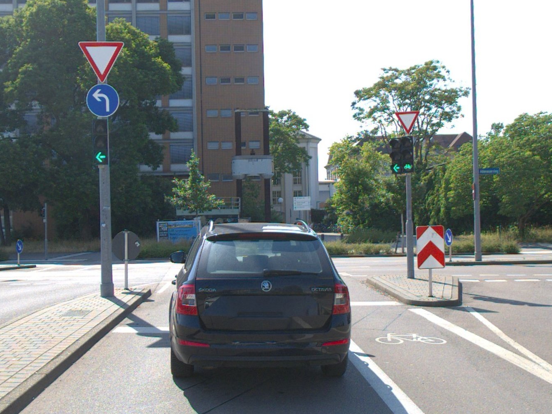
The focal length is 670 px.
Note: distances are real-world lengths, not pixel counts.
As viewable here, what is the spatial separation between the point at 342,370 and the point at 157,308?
20.2 feet

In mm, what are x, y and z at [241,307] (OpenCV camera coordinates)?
(-281, 775, 5359)

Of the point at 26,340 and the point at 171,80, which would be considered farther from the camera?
the point at 171,80

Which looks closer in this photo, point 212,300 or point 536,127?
point 212,300

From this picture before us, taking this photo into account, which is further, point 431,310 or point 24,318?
point 431,310

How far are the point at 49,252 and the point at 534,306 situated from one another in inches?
1668

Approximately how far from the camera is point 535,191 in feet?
145

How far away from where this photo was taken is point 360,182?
75.9 meters

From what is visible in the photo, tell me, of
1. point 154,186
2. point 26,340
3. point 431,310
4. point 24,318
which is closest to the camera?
point 26,340

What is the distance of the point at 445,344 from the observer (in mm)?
8249

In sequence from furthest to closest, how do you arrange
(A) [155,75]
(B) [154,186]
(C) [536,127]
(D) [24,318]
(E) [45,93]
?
(B) [154,186] → (A) [155,75] → (E) [45,93] → (C) [536,127] → (D) [24,318]

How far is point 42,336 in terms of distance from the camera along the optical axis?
7985 mm

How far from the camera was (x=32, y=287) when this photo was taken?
54.6 feet

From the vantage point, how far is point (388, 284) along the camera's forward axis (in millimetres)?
14423

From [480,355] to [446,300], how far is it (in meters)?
4.56

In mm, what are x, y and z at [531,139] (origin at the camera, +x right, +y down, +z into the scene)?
(16135, -4065, 42795)

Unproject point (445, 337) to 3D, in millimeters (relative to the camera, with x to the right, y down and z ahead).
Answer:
(2228, 1634, 8848)

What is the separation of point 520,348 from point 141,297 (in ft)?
22.4

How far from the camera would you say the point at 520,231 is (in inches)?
1832

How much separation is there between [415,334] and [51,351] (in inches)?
185

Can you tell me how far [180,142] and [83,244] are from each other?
89.8ft

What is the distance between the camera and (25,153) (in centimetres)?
4755

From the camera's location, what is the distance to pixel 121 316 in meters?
9.94
